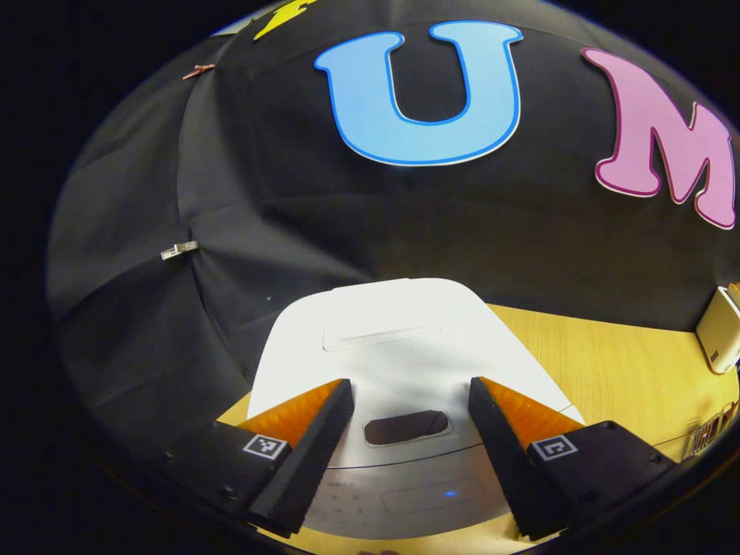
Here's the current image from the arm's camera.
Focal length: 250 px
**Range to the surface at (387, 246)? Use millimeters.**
505 millimeters

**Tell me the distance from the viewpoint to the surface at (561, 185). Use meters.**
0.248 meters

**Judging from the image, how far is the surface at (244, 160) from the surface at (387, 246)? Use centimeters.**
44.0 centimeters

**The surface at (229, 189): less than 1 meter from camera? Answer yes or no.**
yes

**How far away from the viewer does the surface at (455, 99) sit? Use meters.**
0.241 meters

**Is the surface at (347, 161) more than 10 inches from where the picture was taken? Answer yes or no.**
yes

